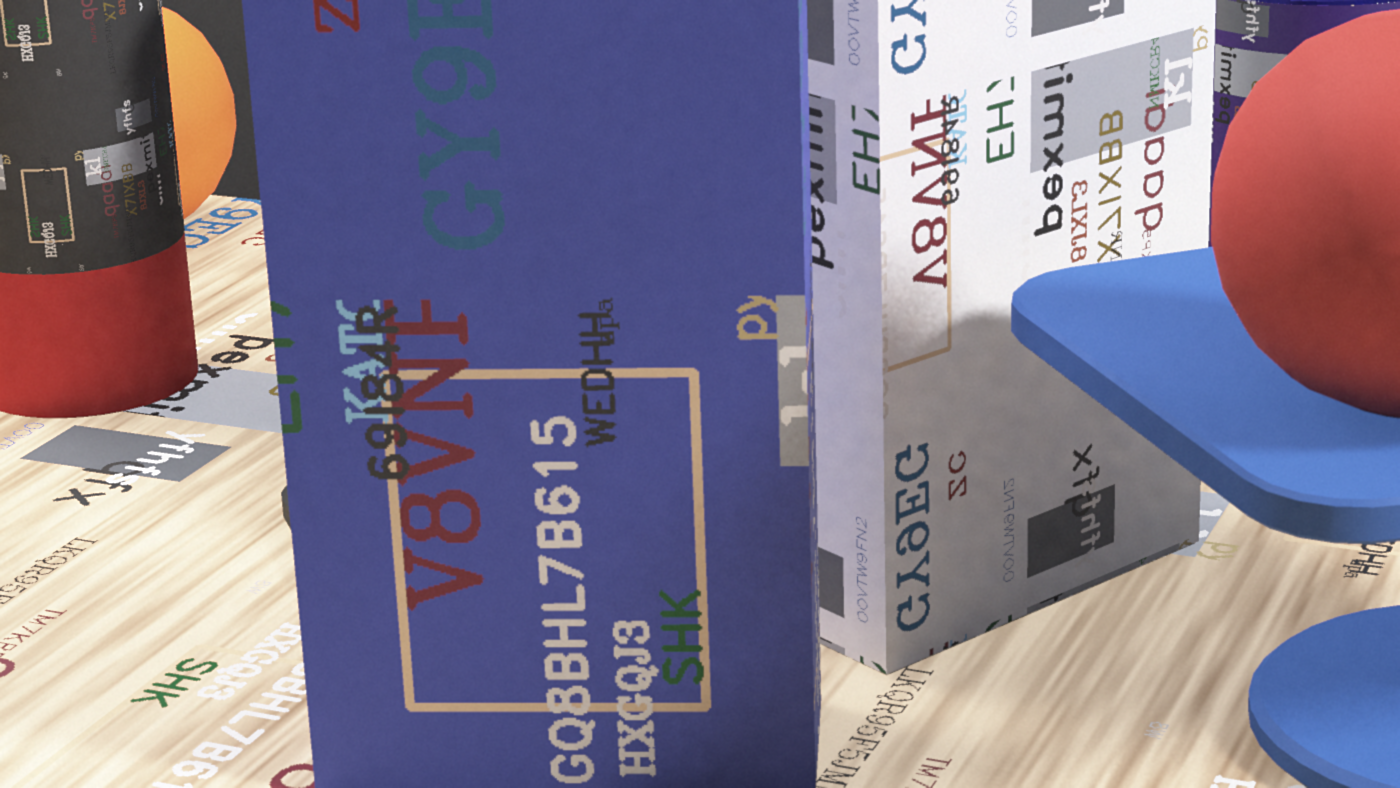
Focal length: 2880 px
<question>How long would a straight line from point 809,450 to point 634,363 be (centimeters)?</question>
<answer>roughly 3.7 cm</answer>
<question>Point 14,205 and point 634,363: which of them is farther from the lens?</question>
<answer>point 14,205</answer>
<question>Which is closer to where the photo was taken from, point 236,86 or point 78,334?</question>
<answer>point 78,334</answer>
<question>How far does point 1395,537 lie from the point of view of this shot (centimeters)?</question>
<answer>roughly 46.8 cm</answer>
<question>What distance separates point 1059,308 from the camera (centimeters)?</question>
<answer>roughly 55.7 cm</answer>
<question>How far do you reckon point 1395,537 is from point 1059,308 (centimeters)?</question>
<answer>roughly 10.7 cm</answer>
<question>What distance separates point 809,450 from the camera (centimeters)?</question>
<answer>roughly 53.6 cm</answer>
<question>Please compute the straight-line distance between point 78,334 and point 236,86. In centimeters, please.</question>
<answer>roughly 62.4 cm</answer>
